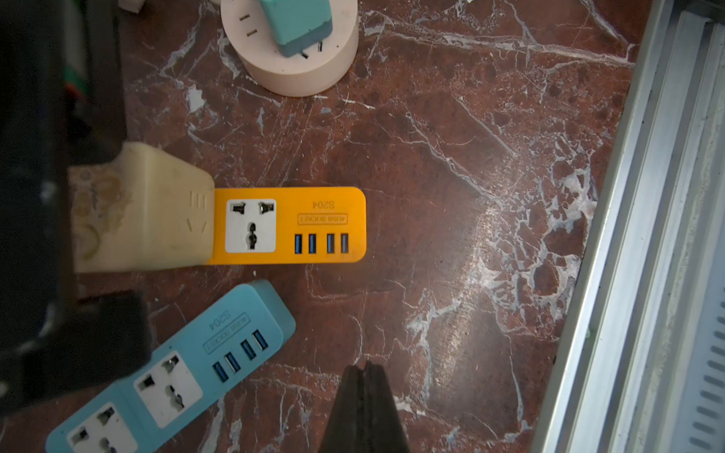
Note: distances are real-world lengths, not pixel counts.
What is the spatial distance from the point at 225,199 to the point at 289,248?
55 millimetres

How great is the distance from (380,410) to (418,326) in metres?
0.143

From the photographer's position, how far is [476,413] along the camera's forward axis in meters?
0.201

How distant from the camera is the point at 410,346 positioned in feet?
0.672

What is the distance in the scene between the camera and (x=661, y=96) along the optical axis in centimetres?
22.3

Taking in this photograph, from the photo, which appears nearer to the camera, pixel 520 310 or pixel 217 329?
pixel 217 329

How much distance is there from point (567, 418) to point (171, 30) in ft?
1.407

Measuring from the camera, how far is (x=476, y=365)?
204 millimetres

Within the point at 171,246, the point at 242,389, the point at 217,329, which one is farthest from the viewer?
the point at 242,389

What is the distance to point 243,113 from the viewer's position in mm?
221

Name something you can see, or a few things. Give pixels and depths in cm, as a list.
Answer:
- teal plug (294,15): 16.5 cm
- orange socket strip (315,226): 18.3 cm
- blue socket strip (170,371): 17.3 cm
- round pink socket (340,60): 20.4 cm

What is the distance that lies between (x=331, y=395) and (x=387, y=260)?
10.4cm

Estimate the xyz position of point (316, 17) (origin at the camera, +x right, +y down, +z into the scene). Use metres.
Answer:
(-0.030, -0.126, 0.174)

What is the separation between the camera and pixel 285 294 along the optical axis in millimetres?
208

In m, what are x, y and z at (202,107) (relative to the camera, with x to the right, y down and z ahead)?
(-0.131, -0.091, 0.221)

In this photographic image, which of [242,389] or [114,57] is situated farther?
[242,389]

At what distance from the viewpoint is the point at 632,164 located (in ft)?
0.714

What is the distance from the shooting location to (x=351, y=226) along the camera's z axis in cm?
18.3
